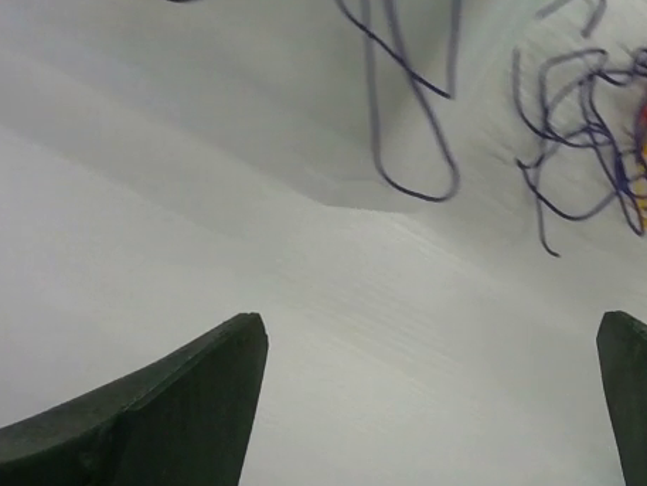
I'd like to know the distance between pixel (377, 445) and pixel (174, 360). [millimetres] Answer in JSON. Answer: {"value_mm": 261}
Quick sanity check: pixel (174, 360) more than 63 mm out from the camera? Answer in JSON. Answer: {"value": true}
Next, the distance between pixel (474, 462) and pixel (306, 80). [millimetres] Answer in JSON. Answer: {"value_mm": 235}
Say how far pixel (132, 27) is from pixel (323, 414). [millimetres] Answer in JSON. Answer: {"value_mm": 215}
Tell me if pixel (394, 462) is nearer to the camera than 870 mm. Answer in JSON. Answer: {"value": true}
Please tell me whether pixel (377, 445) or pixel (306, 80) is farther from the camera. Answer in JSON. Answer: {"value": "pixel (377, 445)"}
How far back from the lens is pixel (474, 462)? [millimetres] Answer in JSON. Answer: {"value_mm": 351}
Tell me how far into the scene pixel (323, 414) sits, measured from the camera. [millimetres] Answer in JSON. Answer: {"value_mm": 347}
